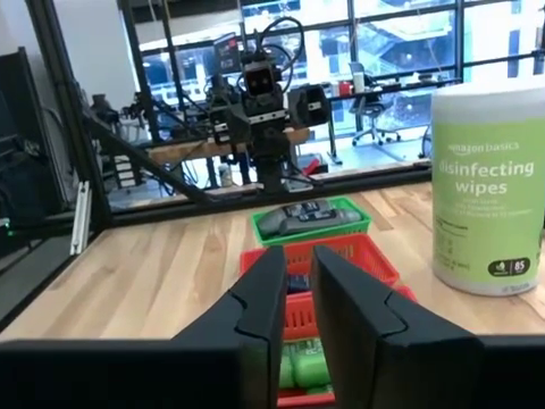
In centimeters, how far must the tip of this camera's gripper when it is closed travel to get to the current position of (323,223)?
37.1

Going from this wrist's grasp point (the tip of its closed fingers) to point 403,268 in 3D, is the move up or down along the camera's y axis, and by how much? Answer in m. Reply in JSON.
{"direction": "down", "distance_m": 0.062}

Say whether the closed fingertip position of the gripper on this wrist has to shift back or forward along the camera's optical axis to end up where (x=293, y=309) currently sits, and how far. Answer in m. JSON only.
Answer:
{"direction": "forward", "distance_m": 0.224}

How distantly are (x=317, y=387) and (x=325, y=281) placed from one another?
21.5cm

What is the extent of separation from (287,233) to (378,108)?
4.14 meters

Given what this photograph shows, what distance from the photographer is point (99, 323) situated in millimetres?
442

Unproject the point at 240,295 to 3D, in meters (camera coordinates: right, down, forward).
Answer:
(-0.006, 0.018, 0.073)

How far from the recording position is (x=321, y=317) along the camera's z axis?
0.09 metres

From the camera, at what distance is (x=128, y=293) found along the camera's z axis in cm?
50.1

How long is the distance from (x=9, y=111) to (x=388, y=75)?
3.83 m

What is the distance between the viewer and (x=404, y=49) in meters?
4.13

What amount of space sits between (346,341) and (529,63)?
4.64 meters

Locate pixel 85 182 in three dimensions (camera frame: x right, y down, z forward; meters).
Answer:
(-0.370, -0.044, 0.726)

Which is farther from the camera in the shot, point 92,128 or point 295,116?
point 92,128

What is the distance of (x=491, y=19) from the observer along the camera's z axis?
12.516 feet

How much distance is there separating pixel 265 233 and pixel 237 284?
43.2 cm

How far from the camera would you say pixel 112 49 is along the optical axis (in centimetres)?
378.6

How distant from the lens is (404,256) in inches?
19.47

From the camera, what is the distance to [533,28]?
358.3cm

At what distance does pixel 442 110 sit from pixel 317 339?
0.25 meters

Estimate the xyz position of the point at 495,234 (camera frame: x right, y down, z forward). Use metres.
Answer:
(0.220, 0.030, 0.365)

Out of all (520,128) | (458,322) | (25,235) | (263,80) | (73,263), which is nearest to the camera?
(520,128)

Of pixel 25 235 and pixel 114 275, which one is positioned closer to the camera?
pixel 114 275

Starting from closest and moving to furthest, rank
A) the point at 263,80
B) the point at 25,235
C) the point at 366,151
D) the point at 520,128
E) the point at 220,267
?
1. the point at 520,128
2. the point at 220,267
3. the point at 263,80
4. the point at 25,235
5. the point at 366,151

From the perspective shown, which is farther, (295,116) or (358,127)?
(358,127)

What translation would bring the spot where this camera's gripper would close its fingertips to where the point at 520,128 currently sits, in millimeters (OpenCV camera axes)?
(212, -86, 221)

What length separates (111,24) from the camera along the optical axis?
12.278 ft
